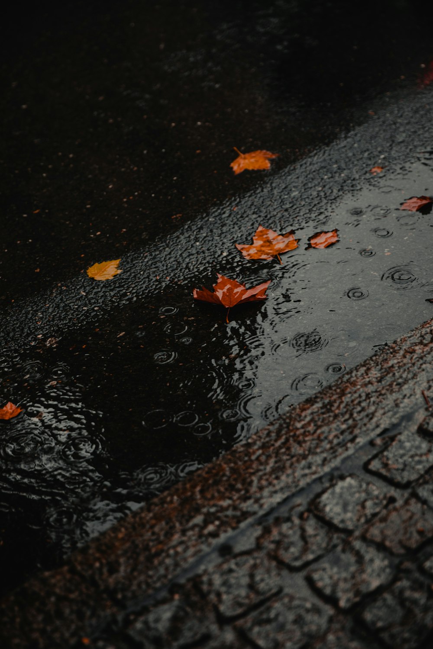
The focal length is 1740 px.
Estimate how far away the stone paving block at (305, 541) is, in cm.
309.7
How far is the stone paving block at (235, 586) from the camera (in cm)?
306.4
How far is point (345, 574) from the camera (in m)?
3.06
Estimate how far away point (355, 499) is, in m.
3.13
